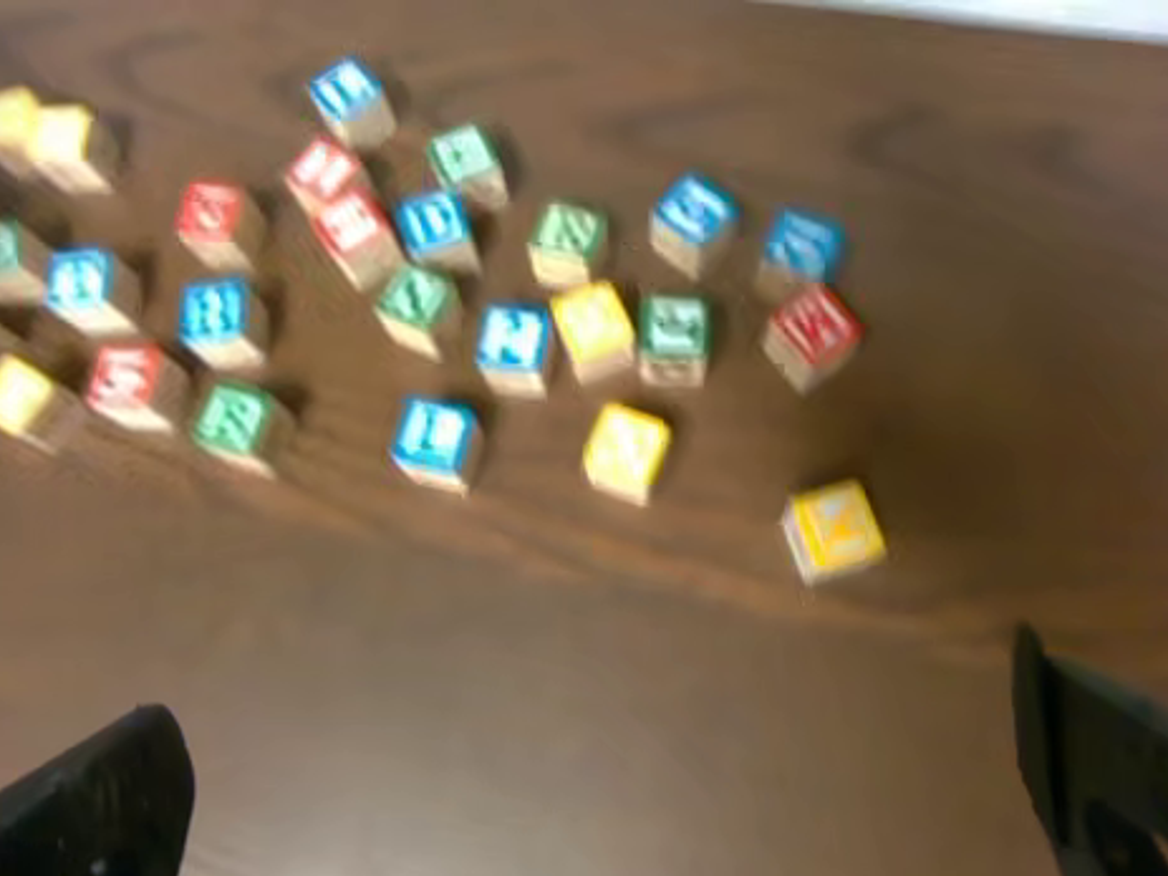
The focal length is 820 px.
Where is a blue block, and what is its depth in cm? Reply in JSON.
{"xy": [803, 248], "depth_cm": 38.4}
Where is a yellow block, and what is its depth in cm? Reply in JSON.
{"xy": [13, 392], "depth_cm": 39.1}
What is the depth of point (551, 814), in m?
0.344
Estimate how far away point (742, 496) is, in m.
0.381
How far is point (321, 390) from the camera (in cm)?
41.3
